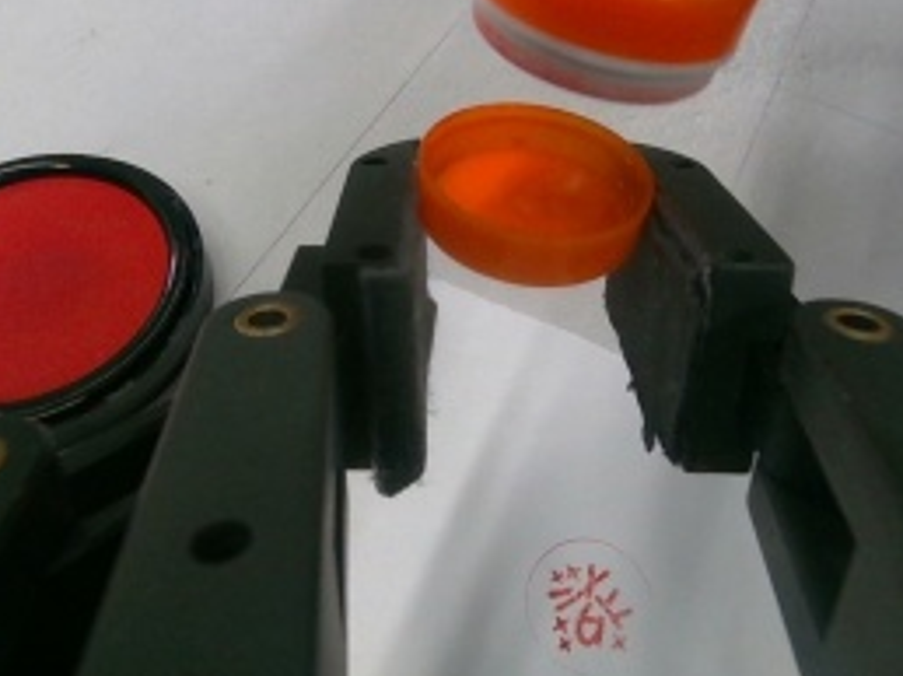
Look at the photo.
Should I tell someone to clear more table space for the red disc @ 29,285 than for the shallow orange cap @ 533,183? Yes.
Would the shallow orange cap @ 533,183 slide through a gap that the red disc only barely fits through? Yes.
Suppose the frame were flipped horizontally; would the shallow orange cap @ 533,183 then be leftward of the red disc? Yes.
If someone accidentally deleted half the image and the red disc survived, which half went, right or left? Right.
